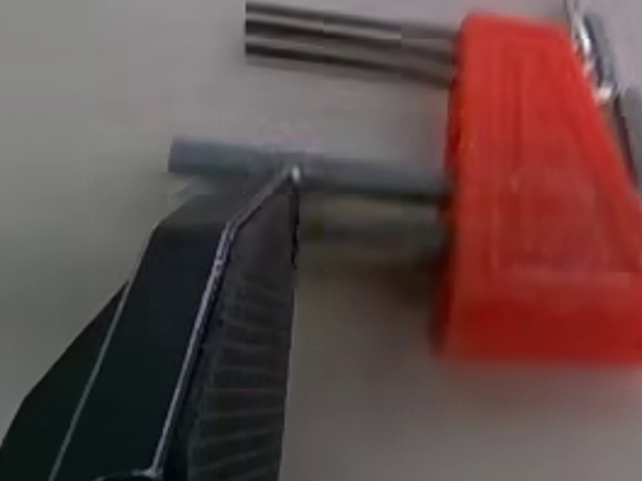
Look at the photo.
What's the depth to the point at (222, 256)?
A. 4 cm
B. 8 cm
B. 8 cm

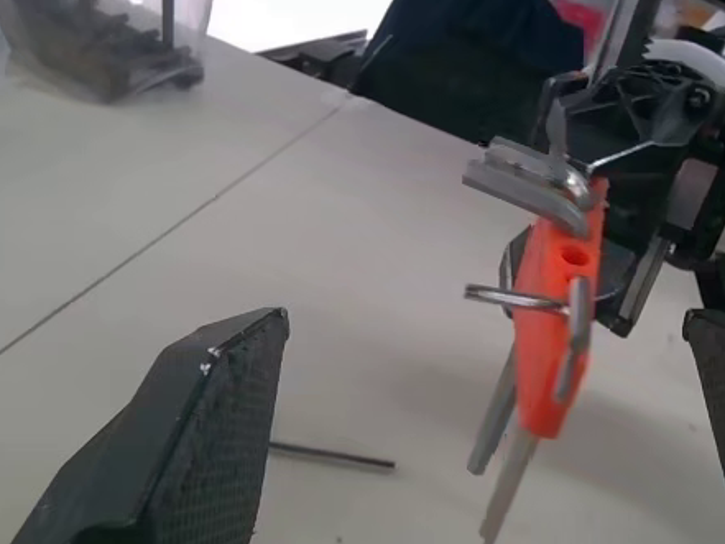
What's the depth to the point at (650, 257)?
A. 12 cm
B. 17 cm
B. 17 cm

